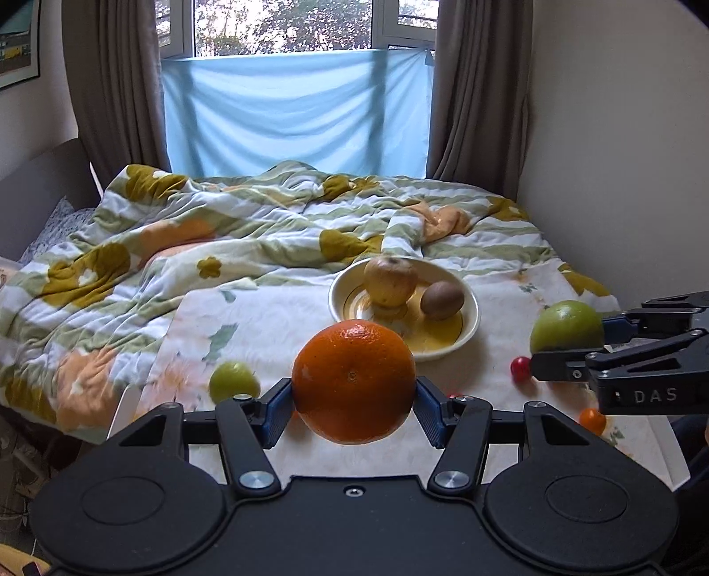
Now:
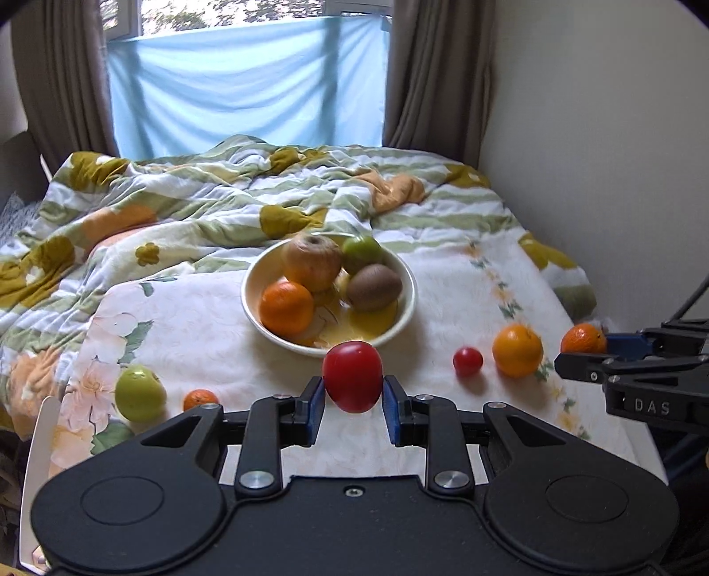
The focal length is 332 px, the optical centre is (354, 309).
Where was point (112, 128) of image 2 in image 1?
[165, 144]
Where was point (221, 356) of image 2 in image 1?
hidden
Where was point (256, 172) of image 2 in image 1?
[310, 198]
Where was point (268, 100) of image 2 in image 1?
[318, 128]
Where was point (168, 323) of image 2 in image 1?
[253, 327]
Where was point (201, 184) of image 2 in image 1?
[259, 206]
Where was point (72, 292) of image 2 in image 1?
[128, 298]
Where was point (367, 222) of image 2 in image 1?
[418, 250]
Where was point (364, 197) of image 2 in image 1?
[416, 227]
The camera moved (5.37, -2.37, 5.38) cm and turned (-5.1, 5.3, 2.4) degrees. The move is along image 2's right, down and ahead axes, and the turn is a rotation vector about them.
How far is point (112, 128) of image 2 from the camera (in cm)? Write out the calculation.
Same point in image 1: (165, 144)
Lens distortion: too large to triangulate
Estimated depth: about 99.8 cm
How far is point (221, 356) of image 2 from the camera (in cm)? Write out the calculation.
Same point in image 1: hidden, so can't triangulate
Estimated depth: about 32.6 cm
